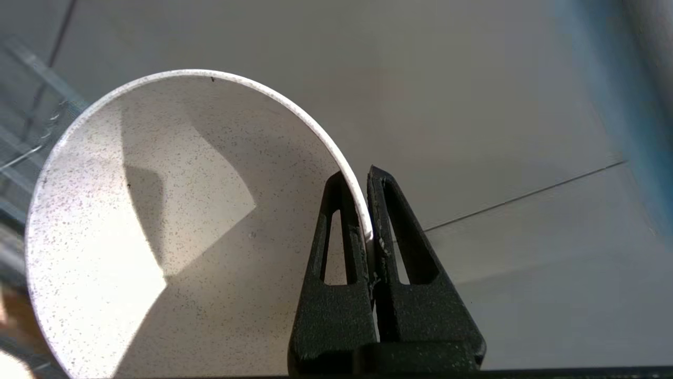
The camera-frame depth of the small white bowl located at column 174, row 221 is 7.1 inches.
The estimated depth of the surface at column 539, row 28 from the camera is 7.7 inches.
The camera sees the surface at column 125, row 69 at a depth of 10.9 inches.
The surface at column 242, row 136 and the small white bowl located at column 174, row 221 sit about 2.5 inches from each other.
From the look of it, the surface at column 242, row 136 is 6.2 inches from the camera.
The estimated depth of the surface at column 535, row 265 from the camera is 12.9 inches.
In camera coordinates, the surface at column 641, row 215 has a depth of 10.5 inches.
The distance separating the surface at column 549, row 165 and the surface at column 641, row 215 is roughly 3.6 inches.
